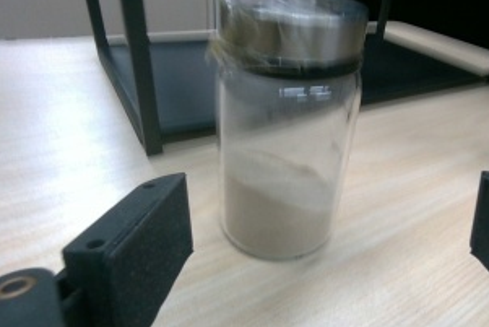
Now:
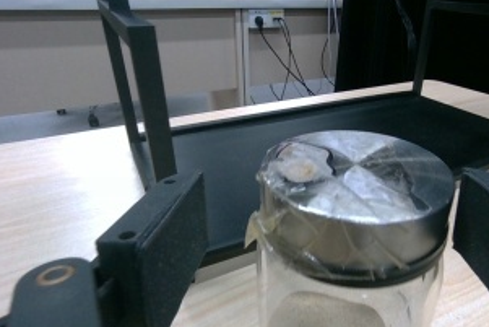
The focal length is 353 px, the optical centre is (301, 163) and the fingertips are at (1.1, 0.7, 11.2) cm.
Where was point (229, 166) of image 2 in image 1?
[200, 74]
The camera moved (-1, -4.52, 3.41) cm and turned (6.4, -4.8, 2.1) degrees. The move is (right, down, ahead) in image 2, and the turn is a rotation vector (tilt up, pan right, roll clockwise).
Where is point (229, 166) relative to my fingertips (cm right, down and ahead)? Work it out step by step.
Match in image 1: (200, 74)
Lens distortion: small
Without the rotation = (200, 74) rotated by (-6.4, 4.8, -2.1) degrees = (231, 119)
Shift in y = 119 - 166 = -47 px
Pixels from centre = 119 - 163 = -44 px
Depth = (focal length * move down - pixels from centre * move ahead) / shift = (353 * (-4.52) - (-44) * 3.41) / (-47) = (-1595.56 - (-150.04)) / (-47) = -1445.52 / (-47) = 30.8 cm
Right of the camera = (x - centre x) * depth / focal length = (229 - 301) * 30.8 / 353 = -6.3 cm
Down from the camera = (y - centre y) * depth / focal length = (166 - 163) * 30.8 / 353 = 0.3 cm
Offset = (right, down, depth) - fingertips = (-6.3, 0.3, 30.8) - (1.1, 0.7, 11.2) = (-7.4, -0.4, 19.6) cm
If I closed now, would that point be between the fingertips? no
